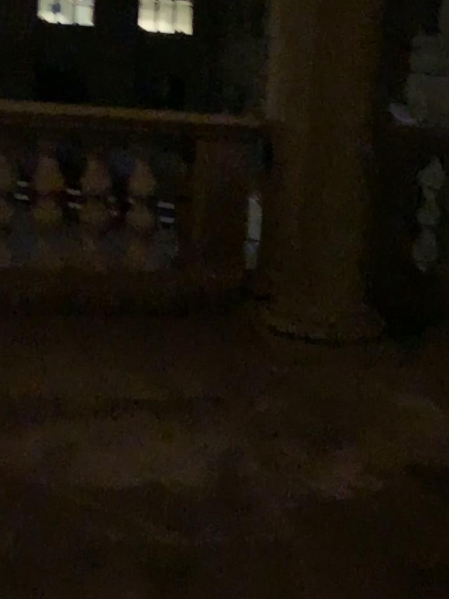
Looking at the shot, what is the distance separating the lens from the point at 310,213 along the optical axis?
439cm

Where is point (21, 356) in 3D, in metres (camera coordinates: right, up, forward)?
(-0.83, -0.23, 4.22)

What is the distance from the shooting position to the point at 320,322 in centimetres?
444

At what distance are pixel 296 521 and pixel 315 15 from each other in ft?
7.61

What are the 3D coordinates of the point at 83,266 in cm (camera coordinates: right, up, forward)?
(-68, 16, 492)

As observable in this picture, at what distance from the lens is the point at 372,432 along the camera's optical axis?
360 cm

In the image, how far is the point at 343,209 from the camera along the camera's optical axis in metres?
4.29

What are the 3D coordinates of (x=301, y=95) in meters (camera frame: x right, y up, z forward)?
(0.34, 0.92, 4.46)

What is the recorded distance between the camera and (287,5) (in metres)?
4.72

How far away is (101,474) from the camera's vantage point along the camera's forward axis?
315cm

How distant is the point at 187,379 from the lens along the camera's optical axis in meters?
4.04

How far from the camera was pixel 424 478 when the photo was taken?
323cm

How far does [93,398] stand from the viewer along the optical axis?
3787mm
